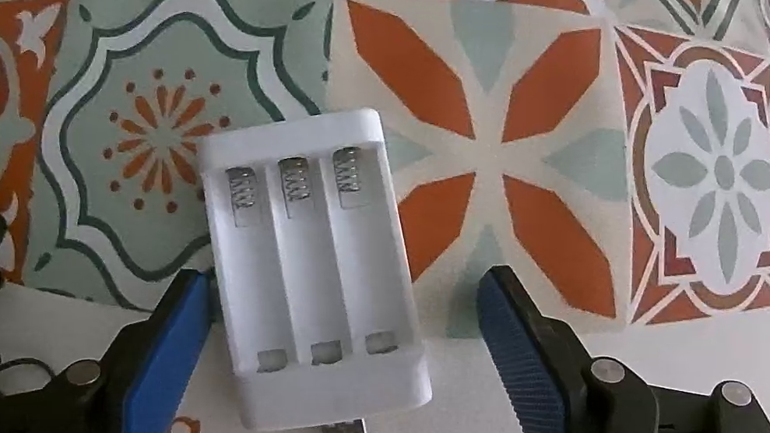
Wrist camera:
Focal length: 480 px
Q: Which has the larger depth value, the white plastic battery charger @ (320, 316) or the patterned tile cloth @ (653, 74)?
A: the patterned tile cloth
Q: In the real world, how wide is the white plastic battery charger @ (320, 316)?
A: 4.7 cm
